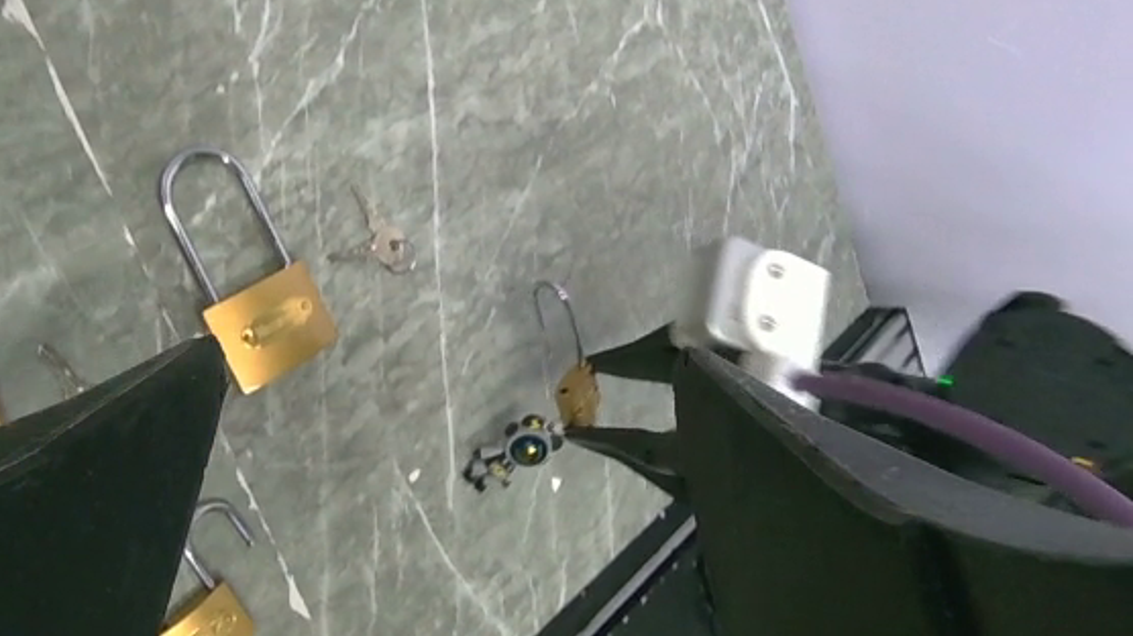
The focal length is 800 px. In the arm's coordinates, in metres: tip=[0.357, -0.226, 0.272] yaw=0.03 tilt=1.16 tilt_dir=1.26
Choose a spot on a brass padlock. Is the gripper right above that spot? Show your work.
Brass padlock: pixel (210, 626)
Where the gripper would land: (113, 374)
Offset right in the image: about 0.049 m
Offset up in the image: about -0.112 m
Image right, in the arm's axes = (cos(yaw), sin(yaw)) = (cos(0.03), sin(0.03)) = (1.000, 0.030)
Image up, in the arm's axes = (-sin(yaw), cos(yaw)) = (-0.030, 1.000)
Move = offset right * image right + offset up * image up = 0.049 * (1.000, 0.030) + (-0.112) * (-0.030, 1.000) = (0.052, -0.111) m
Goal = tip + move = (0.357, -0.226) + (0.052, -0.111) = (0.409, -0.337) m
Length of the move = sqrt(0.052^2 + (-0.111)^2) = 0.123 m
Lined up (within 0.02 m)? 0.123 >= 0.02, so no
